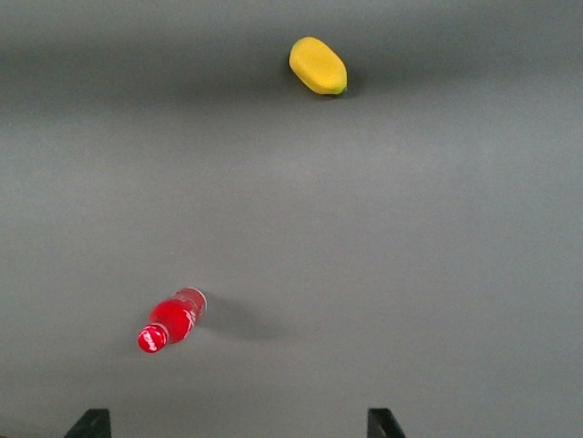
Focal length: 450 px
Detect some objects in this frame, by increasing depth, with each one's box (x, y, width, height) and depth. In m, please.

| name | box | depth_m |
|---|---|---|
| red bottle | [138, 287, 69, 66] | 0.494 |
| yellow mango | [289, 36, 58, 59] | 0.526 |

